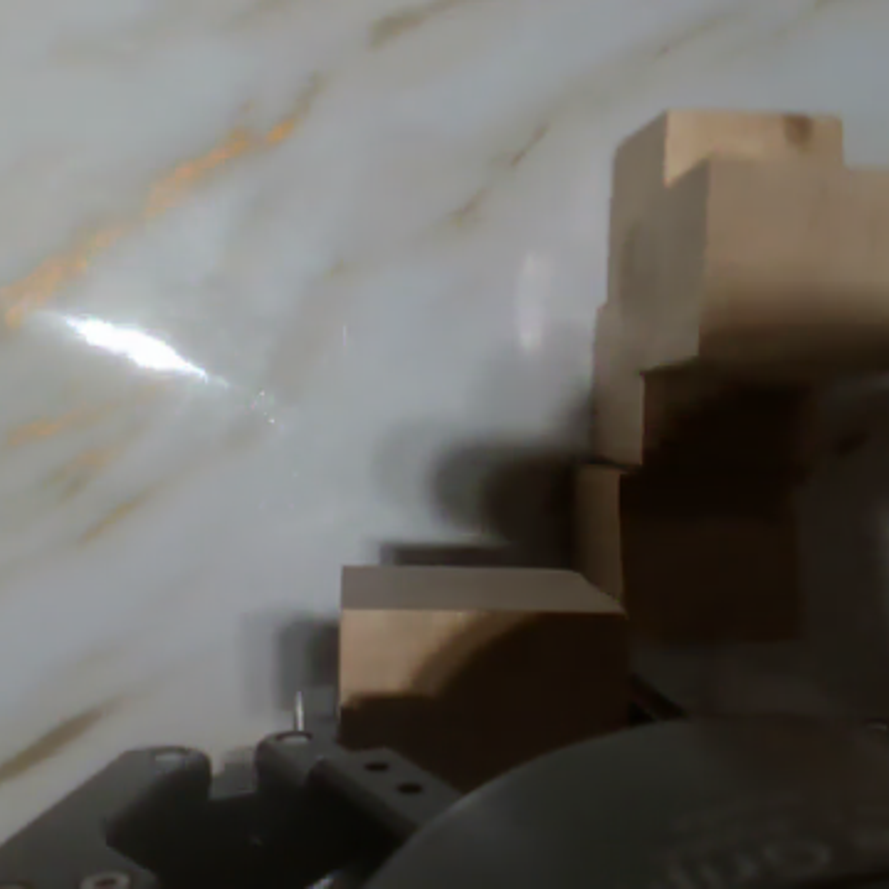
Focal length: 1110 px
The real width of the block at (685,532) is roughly 6.0 cm.
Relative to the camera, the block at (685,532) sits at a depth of 30.7 cm.
